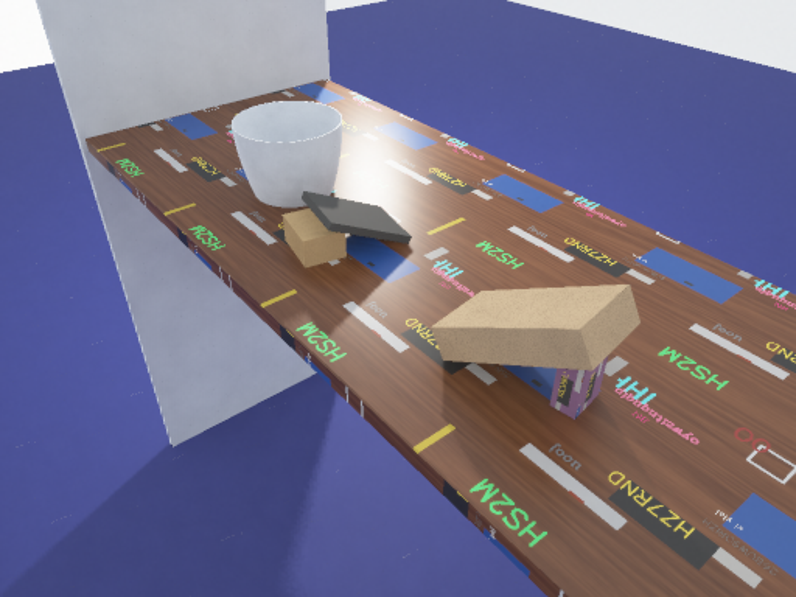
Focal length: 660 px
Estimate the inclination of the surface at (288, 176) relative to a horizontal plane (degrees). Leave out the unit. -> 80
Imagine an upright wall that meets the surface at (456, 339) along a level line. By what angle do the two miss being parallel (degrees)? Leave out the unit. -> 0
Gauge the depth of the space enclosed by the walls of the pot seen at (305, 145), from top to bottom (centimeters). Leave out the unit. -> 12.1
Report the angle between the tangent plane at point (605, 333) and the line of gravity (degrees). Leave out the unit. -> 28
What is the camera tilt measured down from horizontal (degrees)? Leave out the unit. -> 37
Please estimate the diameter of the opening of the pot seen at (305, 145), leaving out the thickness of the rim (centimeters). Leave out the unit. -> 17.6
